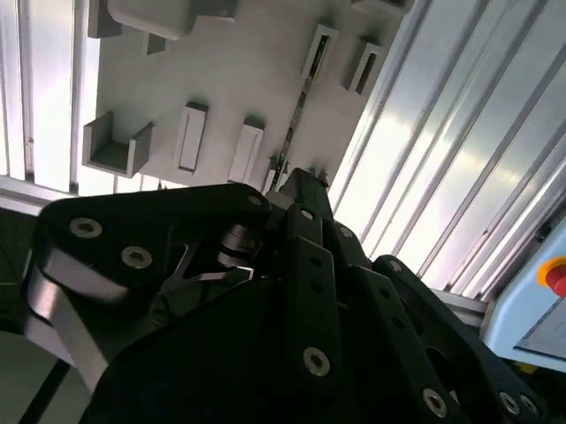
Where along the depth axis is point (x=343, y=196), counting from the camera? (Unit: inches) 13.0 in.
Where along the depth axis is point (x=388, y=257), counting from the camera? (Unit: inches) 5.1 in.
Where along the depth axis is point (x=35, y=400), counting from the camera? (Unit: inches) 40.5 in.
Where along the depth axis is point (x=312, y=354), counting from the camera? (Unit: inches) 2.6 in.
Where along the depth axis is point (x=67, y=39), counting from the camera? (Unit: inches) 10.4 in.
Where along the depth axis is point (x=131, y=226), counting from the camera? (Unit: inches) 3.2 in.
